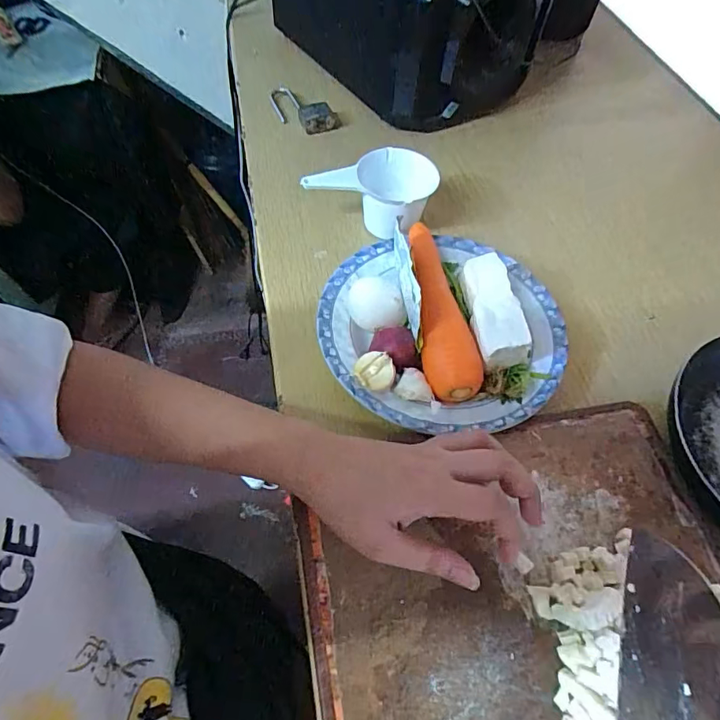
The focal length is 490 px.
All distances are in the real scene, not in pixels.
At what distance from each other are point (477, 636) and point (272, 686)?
16.1 centimetres

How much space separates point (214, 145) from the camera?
1558 mm

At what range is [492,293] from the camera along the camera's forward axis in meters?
0.419

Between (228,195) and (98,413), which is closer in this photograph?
(98,413)

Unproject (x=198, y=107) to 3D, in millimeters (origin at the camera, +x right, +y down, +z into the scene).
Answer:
(-345, -539, 1041)

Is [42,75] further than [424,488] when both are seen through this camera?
Yes

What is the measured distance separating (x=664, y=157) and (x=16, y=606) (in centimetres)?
92.6

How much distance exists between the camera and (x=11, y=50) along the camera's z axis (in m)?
1.232

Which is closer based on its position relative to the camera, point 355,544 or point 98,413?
point 355,544

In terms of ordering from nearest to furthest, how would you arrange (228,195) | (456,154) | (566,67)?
(456,154) → (566,67) → (228,195)

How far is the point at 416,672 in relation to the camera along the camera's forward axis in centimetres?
30.4

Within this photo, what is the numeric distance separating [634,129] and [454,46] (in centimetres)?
32.7

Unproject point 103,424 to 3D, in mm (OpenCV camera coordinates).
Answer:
(-183, 46, 348)

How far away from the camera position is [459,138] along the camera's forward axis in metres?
0.654

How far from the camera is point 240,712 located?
0.350 meters

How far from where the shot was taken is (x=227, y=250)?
1.817 meters

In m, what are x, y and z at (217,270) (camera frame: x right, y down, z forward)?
(-0.539, -0.337, 1.841)

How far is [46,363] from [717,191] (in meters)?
0.828

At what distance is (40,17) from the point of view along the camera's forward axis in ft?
4.120

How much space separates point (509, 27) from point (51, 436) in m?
0.662

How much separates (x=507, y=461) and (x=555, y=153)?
0.618 meters

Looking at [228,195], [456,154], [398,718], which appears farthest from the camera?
[228,195]

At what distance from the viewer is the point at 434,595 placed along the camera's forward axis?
0.328 m
